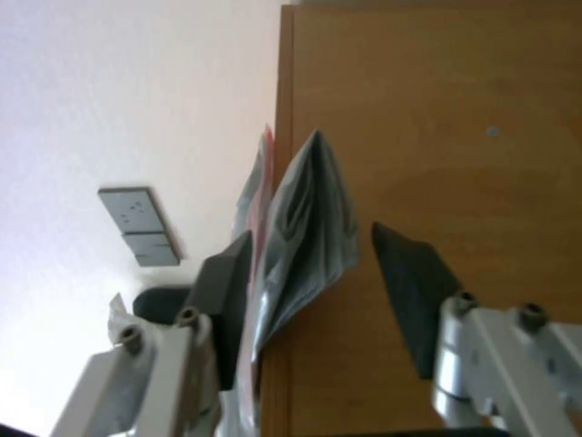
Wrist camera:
Work out how far the spot at pixel (141, 283) is from the spot at pixel (448, 321). (Unit: centimetres)
Answer:
Just about 72.6 cm.
Depth-wise, the spot at pixel (448, 321) or the spot at pixel (281, 349): which comes first?
Answer:
The spot at pixel (448, 321) is the nearer one.
Say how much deeper the spot at pixel (141, 283) sits than the spot at pixel (517, 175). (Unit: centimetres)
Answer:
Just about 49.5 cm.
What's the z-distance of the spot at pixel (359, 342) from the camera? (Unit: centimetres)
Answer:
Approximately 14.3 cm.
